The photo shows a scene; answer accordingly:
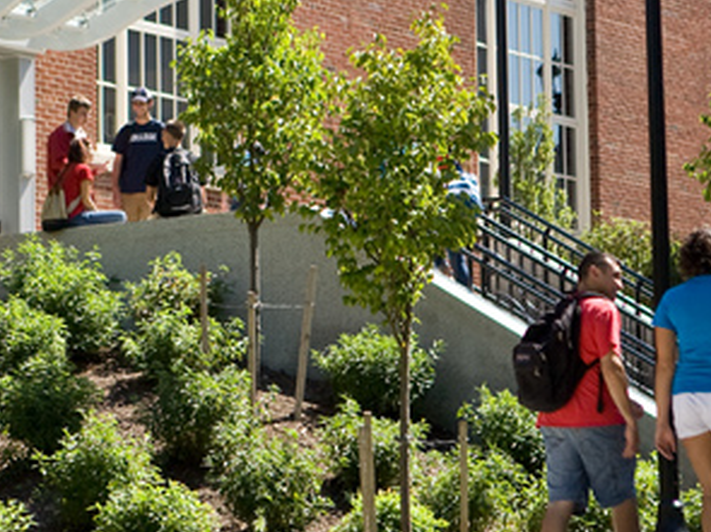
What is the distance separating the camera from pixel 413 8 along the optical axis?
1121 inches

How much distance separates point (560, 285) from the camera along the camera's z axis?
21.0 meters

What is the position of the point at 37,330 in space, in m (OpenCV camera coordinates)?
(-2.84, 0.58, 17.54)

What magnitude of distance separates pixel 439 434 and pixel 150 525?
15.8 feet

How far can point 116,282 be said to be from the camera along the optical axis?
790 inches

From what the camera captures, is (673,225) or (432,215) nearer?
(432,215)

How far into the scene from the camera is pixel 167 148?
2111cm

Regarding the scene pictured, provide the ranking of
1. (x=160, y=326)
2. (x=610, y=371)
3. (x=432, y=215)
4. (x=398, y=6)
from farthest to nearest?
(x=398, y=6)
(x=160, y=326)
(x=432, y=215)
(x=610, y=371)

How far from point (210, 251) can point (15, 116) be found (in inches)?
210

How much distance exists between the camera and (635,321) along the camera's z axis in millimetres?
19310

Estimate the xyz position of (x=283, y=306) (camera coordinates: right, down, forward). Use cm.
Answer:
(-70, 40, 1911)

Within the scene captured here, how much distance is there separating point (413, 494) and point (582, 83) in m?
17.7

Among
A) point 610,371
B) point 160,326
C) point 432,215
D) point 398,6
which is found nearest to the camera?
point 610,371

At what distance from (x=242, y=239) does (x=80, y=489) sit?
528 centimetres

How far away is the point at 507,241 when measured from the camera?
20010 mm

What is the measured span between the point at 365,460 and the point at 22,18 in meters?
11.1

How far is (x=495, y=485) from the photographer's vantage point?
15.0 metres

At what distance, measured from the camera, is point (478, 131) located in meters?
15.1

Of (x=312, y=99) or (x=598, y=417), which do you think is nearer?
(x=598, y=417)

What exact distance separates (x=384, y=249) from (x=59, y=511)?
3.26 meters

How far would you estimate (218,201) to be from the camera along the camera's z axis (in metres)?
25.3

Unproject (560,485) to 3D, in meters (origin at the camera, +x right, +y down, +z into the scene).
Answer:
(1.04, 1.12, 10.27)
